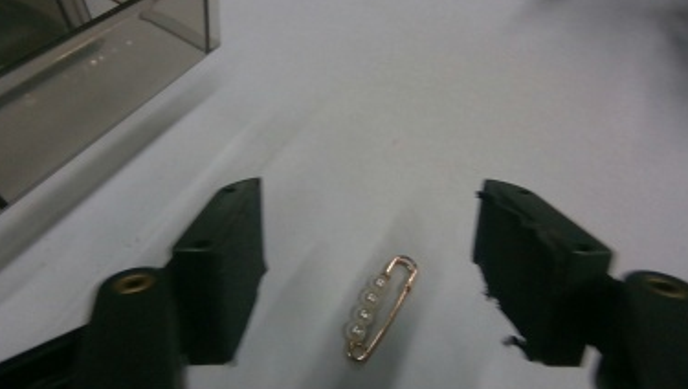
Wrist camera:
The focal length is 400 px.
| d_depth(the point at 356,4, the point at 320,323) | 10 centimetres |
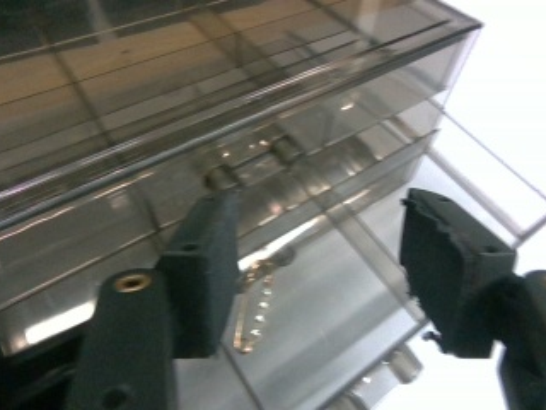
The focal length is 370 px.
| d_depth(the point at 376,210, the point at 357,169) | 5 centimetres |
